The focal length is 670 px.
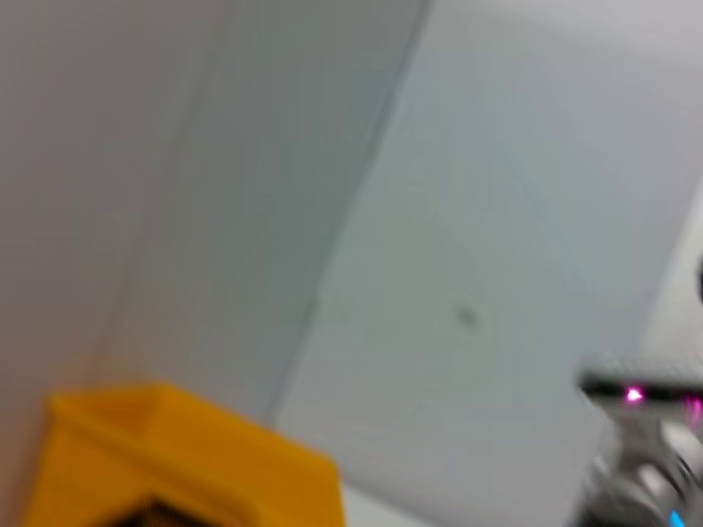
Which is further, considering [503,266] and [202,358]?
[503,266]

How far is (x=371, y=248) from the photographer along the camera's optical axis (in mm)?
895

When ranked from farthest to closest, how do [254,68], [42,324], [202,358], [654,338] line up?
[654,338] → [202,358] → [254,68] → [42,324]

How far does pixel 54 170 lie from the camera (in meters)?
0.42

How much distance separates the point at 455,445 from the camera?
851mm

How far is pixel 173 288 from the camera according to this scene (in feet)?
1.88

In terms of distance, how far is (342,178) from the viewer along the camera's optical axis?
81.4cm

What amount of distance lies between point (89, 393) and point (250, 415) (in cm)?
31.9

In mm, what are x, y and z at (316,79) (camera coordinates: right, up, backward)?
(-27, 188, -675)

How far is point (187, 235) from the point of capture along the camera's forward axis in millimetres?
563

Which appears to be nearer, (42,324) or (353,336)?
(42,324)

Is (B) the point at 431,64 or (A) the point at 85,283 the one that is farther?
(B) the point at 431,64

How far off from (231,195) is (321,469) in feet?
0.82

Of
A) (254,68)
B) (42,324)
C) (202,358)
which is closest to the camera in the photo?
(42,324)

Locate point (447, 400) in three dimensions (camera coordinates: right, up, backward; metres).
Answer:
(0.132, -0.171, -0.857)

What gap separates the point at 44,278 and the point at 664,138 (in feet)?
2.32

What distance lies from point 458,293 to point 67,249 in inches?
20.90

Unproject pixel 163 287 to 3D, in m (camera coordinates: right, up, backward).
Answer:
(-0.150, -0.017, -0.558)

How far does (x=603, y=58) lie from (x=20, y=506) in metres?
0.79

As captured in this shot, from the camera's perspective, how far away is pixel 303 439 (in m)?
0.90

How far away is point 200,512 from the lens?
0.44 m

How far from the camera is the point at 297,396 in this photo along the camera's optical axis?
0.91 metres

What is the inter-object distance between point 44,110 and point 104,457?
0.23 meters
